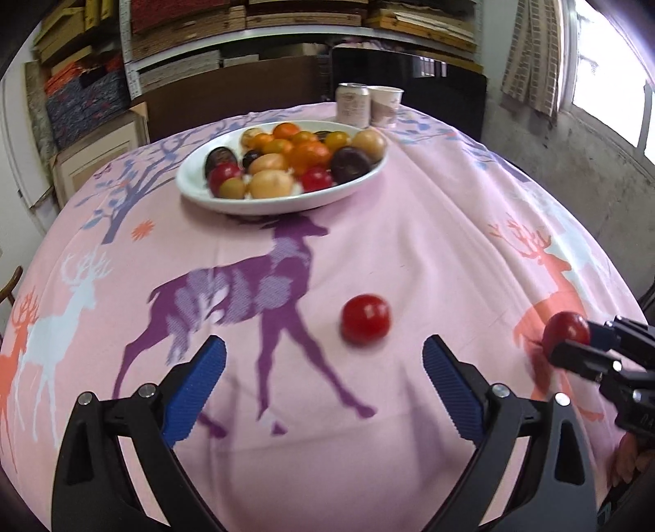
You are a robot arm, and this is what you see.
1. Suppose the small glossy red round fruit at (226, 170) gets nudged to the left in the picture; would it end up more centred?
no
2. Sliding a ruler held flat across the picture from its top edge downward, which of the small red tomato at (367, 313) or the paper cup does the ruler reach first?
the paper cup
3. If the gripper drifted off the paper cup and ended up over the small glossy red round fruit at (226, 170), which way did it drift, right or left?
left
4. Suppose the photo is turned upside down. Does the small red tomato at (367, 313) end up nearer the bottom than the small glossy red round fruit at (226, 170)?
no
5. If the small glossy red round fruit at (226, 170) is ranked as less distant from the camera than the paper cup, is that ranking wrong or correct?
correct
